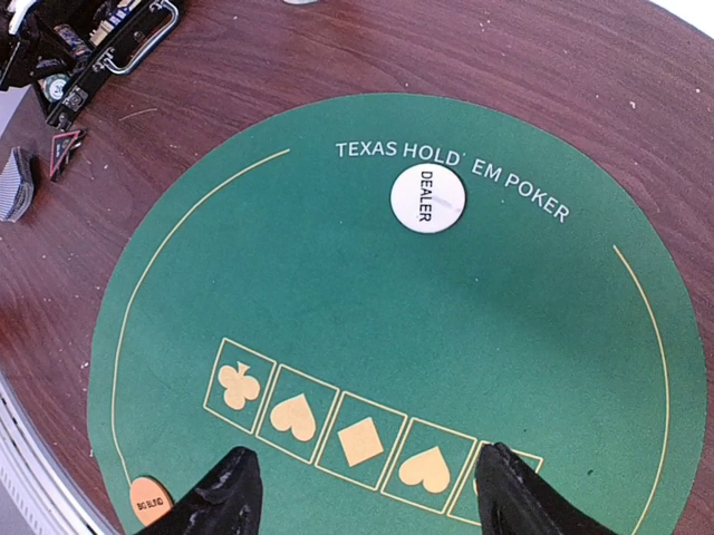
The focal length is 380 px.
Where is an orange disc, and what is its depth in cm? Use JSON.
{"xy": [152, 502], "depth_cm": 22.9}
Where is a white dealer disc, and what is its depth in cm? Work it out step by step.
Location: (427, 192)
Opposite edges: (391, 191), (465, 205)
Apparent size = √((465 − 391)² + (205 − 191)²) = 75 px
Actual size ≈ 4.8 cm
Depth = focal length × actual size ÷ apparent size = 380 × 4.8 ÷ 75 = 24.3 cm
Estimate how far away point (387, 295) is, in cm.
23.2
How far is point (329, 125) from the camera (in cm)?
26.5
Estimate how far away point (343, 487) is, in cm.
21.3
